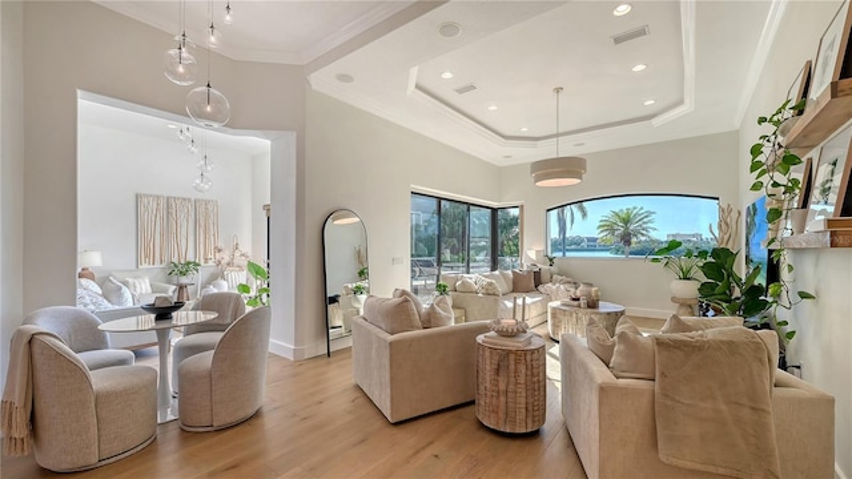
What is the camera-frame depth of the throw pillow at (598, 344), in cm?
225.2
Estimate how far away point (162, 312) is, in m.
2.910
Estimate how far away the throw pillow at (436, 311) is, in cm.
307.4
